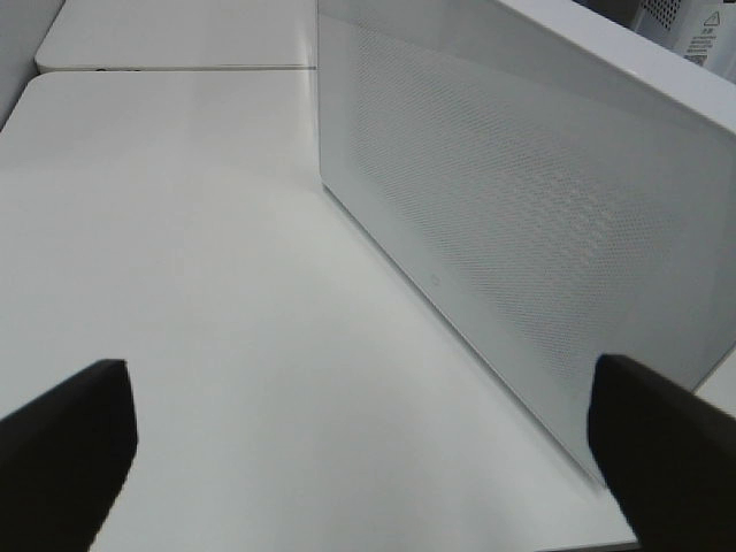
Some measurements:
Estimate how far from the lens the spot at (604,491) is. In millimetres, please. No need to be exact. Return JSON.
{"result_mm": 358}
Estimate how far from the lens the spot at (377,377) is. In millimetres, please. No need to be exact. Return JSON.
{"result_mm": 407}
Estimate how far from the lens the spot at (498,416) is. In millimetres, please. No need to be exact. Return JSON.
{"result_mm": 389}
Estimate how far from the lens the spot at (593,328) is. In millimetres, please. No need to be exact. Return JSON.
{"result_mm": 302}
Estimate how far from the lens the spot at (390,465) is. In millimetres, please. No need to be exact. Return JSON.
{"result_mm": 365}
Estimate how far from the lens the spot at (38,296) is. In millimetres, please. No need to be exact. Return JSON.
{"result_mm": 449}
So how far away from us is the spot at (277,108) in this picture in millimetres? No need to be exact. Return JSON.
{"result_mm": 631}
